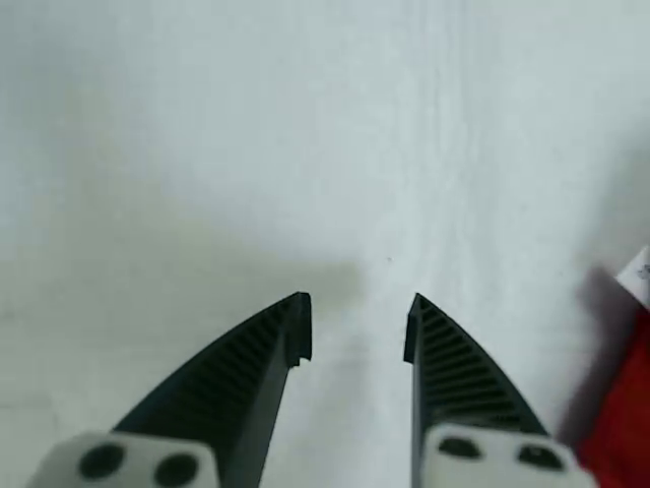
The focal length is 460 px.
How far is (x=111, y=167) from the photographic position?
15.2 cm

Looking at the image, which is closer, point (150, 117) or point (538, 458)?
point (538, 458)

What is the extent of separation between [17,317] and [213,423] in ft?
0.354

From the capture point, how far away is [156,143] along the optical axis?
0.151m

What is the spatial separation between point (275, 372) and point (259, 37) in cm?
10.2

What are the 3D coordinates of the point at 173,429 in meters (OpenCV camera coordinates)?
(-0.026, 0.034, 0.082)

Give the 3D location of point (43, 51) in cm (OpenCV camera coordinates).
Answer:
(-8.9, -6.0, 14.9)

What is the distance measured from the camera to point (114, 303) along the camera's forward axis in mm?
154

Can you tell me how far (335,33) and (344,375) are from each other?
0.112 m

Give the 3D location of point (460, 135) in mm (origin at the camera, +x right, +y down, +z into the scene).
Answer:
(46, -33, 149)

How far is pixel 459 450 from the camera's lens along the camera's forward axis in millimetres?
75

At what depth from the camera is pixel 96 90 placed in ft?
0.492

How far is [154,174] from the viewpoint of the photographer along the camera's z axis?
152 millimetres

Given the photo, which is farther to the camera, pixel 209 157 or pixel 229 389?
pixel 209 157

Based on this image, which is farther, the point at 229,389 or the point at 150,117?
the point at 150,117

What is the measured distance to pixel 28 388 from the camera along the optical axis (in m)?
0.156

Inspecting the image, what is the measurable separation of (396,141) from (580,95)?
0.061 m

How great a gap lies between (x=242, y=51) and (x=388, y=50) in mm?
47

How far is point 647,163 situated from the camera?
0.150 m

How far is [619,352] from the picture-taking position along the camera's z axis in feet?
0.509

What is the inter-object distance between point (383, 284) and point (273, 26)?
9.0 cm
